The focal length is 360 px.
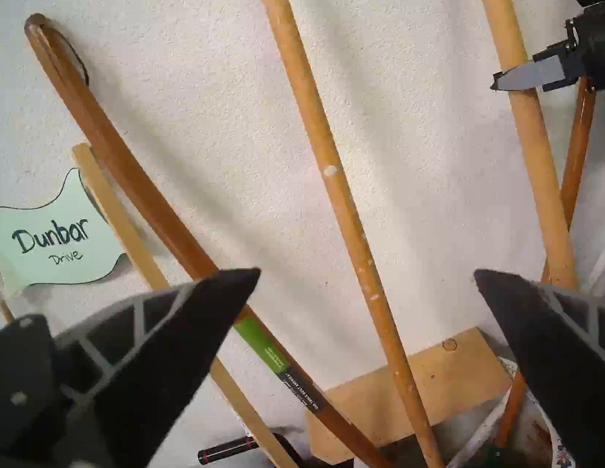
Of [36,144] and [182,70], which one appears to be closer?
[182,70]

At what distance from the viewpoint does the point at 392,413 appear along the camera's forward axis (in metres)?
0.640

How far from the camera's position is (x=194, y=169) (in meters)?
0.467

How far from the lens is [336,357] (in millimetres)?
679

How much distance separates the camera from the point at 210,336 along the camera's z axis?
0.100 metres

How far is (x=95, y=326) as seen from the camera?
0.079 metres

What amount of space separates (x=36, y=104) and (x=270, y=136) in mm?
284

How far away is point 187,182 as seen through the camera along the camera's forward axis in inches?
18.71

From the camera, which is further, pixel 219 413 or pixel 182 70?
pixel 219 413

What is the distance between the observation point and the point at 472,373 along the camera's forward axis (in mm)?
632

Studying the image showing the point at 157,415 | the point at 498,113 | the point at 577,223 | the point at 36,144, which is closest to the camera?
the point at 157,415

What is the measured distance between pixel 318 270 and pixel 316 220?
8.9 cm

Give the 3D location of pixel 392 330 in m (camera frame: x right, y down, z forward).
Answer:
(0.103, 0.115, 0.418)

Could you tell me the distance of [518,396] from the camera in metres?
0.541

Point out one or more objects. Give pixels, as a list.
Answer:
- black-and-green sticker band (289, 374)

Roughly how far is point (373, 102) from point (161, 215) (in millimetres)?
291

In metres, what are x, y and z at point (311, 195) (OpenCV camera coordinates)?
(0.011, -0.052, 0.502)

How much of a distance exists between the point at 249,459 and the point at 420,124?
81.1 centimetres
